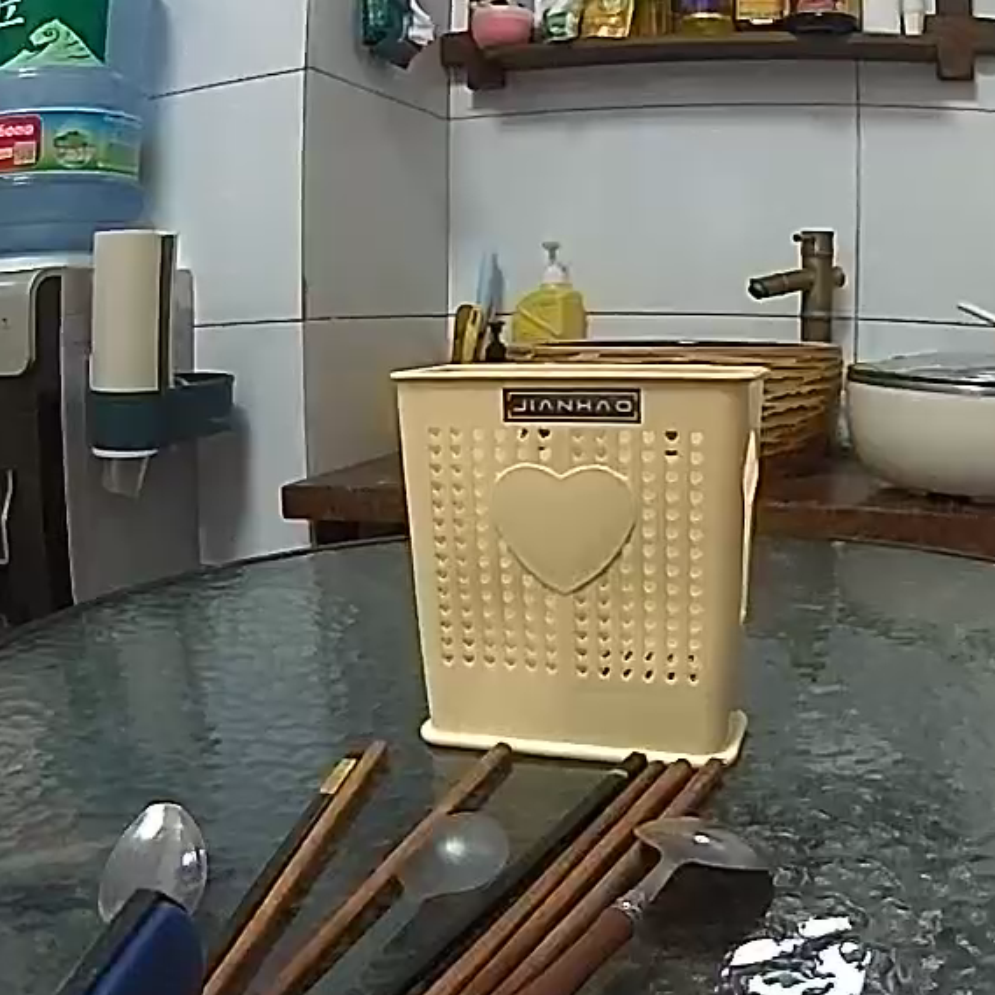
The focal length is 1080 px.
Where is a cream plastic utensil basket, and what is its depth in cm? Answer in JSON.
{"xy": [575, 505], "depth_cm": 41.5}
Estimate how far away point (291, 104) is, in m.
1.13
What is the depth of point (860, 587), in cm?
72.7
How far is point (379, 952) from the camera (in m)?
0.30
